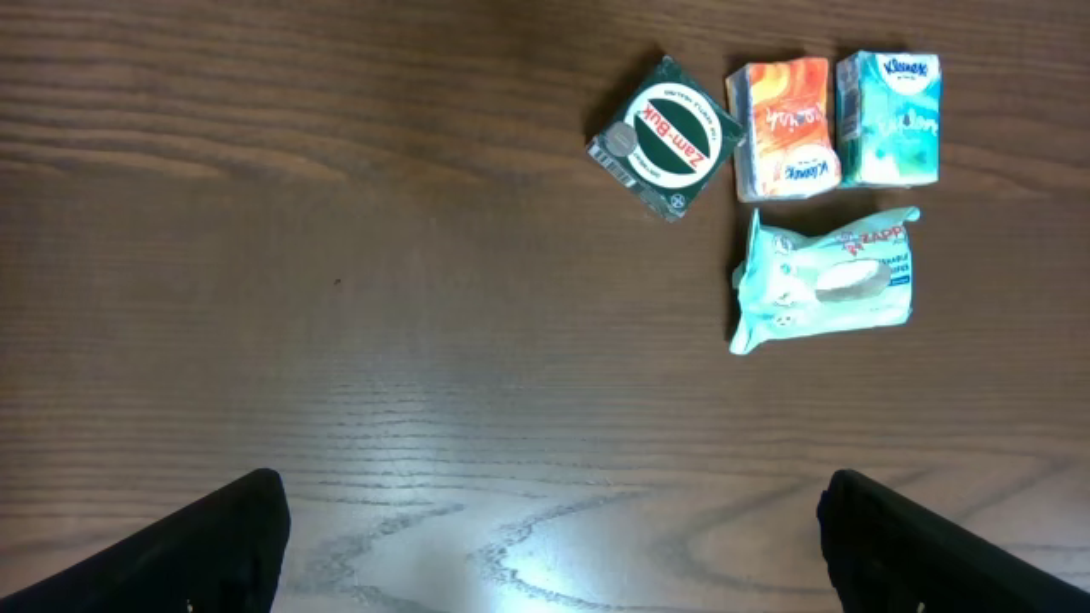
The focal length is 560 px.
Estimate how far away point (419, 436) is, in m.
0.31
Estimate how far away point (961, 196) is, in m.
0.35
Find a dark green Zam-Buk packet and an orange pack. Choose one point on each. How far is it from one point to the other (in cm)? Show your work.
Dark green Zam-Buk packet: pixel (671, 137), depth ≈ 29.8 cm
Orange pack: pixel (777, 92), depth ≈ 30.0 cm
Difference in the image plane ≈ 6.3 cm
Depth difference = 30.0 − 29.8 = 0.2 cm
Distance = √(difference in the image plane² + depth difference²) = √(6.3² + 0.2²) = 6.3 cm
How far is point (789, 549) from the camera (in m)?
0.35
